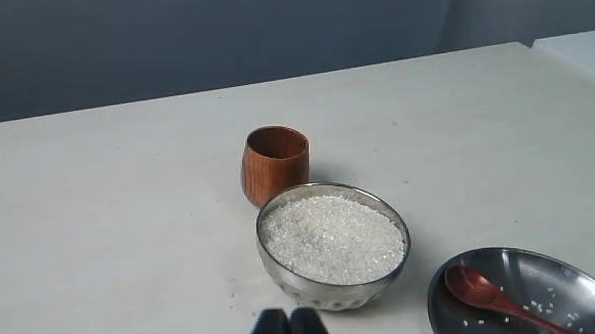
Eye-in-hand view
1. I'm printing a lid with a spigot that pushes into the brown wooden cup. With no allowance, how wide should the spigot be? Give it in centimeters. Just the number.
6.4
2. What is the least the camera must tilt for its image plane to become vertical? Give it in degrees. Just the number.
35
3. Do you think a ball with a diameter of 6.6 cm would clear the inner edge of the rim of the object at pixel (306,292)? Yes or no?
yes
